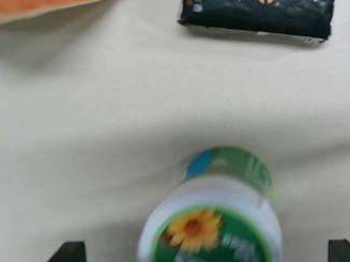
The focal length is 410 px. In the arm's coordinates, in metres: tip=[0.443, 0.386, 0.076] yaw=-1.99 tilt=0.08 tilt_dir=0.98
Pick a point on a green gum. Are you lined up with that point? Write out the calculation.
Green gum: pixel (212, 247)
Where the gripper would land: (210, 244)
Error right in the image ≈ 0.001 m
Error up in the image ≈ 0.002 m
Image right, in the arm's axes = (cos(yaw), sin(yaw)) = (cos(-1.99), sin(-1.99)) = (-0.407, -0.913)
Image up, in the arm's axes = (-sin(yaw), cos(yaw)) = (0.913, -0.407)
Move = error right × image right + error up × image up = 0.001 × (-0.407, -0.913) + 0.002 × (0.913, -0.407) = (0.001, -0.002) m
New position = tip + move = (0.443, 0.386) + (0.001, -0.002) = (0.444, 0.384) m
Distance to move = √(0.001² + (-0.002)²) = 0.002 m
Lined up (within 0.02 m)? 0.002 < 0.02, so yes
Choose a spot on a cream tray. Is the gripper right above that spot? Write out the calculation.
Cream tray: pixel (51, 124)
Where the gripper would land: (210, 244)
Error right in the image ≈ -0.102 m
Error up in the image ≈ 0.035 m
Image right, in the arm's axes = (cos(yaw), sin(yaw)) = (cos(-1.99), sin(-1.99)) = (-0.407, -0.913)
Image up, in the arm's axes = (-sin(yaw), cos(yaw)) = (0.913, -0.407)
Move = error right × image right + error up × image up = -0.102 × (-0.407, -0.913) + 0.035 × (0.913, -0.407) = (0.073, 0.079) m
New position = tip + move = (0.443, 0.386) + (0.073, 0.079) = (0.516, 0.465) m
Distance to move = √(0.073² + 0.079²) = 0.108 m
Lined up (within 0.02 m)? 0.108 ≥ 0.02, so no
